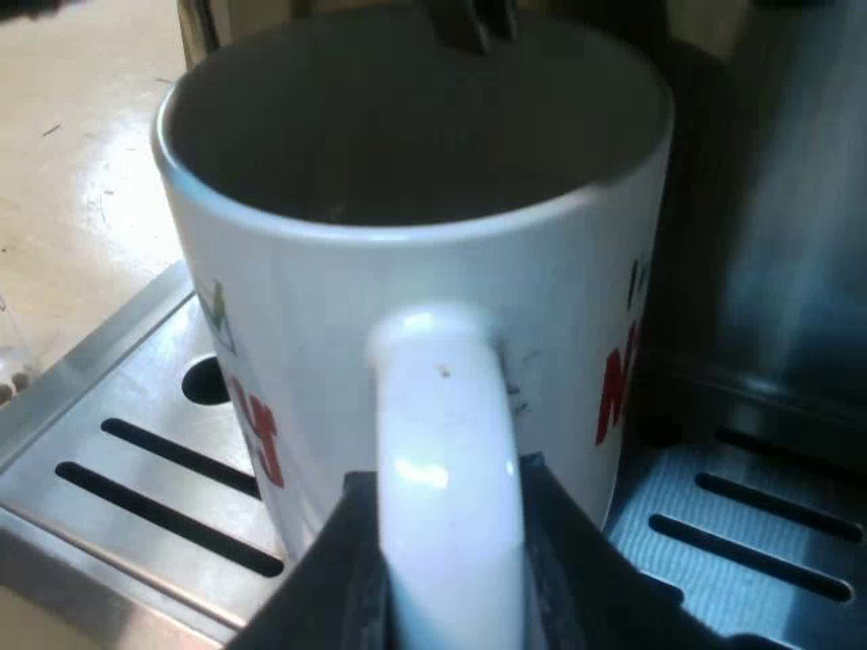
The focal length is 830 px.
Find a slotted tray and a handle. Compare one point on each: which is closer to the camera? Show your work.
Slotted tray: at (122, 462), depth ≈ 20.2 cm
Handle: at (449, 446), depth ≈ 9.5 cm
Comparison: 9.5 < 20.2
Closer: handle
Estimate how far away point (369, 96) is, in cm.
17.1
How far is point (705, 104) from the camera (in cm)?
17.1
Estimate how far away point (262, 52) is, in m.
0.16
